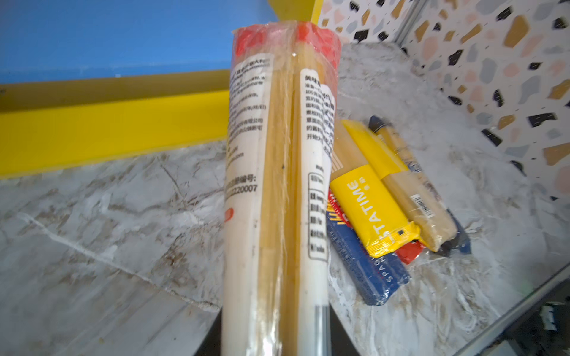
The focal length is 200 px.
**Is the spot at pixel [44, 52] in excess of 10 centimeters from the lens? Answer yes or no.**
Yes.

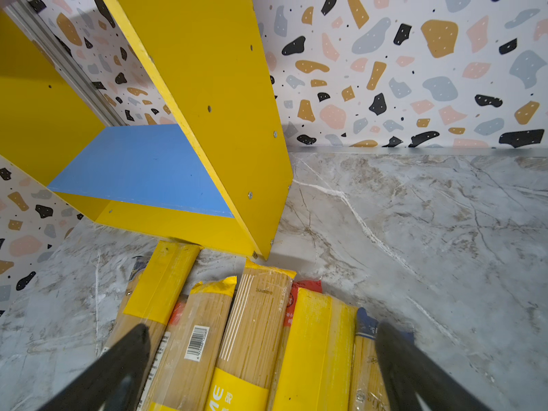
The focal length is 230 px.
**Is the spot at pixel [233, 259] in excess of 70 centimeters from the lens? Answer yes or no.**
No.

